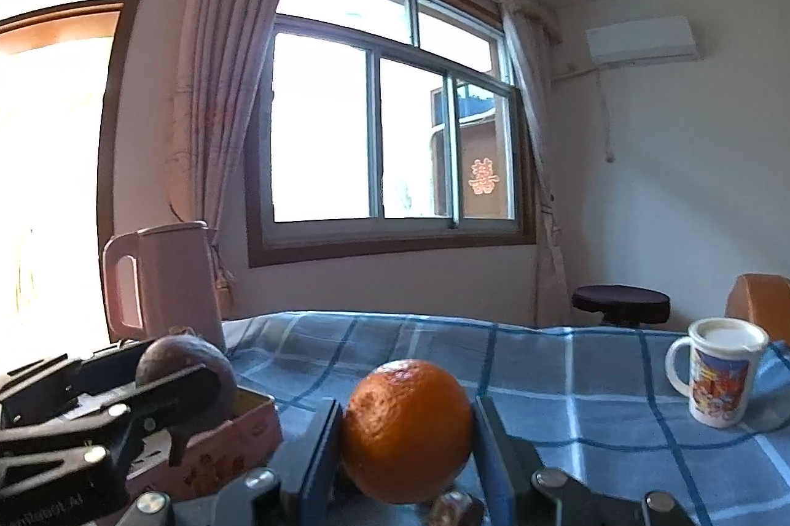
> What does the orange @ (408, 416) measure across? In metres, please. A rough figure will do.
The orange @ (408, 416): about 0.04 m.
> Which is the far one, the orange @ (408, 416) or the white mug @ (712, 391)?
That's the white mug.
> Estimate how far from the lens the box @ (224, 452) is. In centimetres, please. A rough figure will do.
26 cm, roughly.
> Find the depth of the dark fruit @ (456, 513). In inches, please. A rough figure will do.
Depth: 8 in.
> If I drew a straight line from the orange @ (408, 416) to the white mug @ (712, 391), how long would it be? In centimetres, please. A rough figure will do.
It comes to 36 cm.
